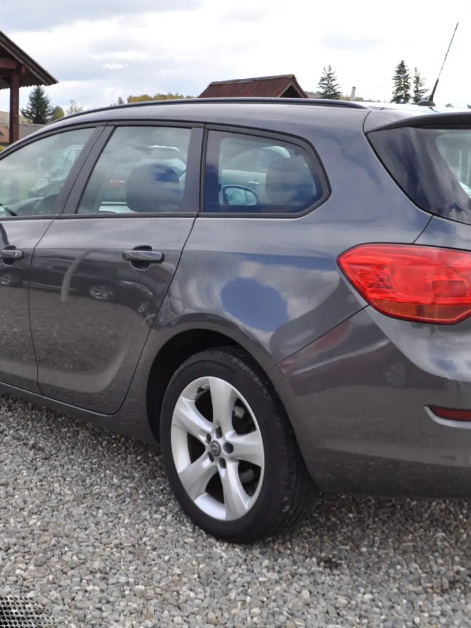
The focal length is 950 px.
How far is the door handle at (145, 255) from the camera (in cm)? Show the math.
Edges: (122, 257), (164, 254)
Physical size ≈ 15.0 cm
Apparent size = √((164 - 122)² + (257 - 254)²) = 42 px
Distance = focal length · physical size / apparent size = 950 · 15.0 / 42 = 339.3 cm
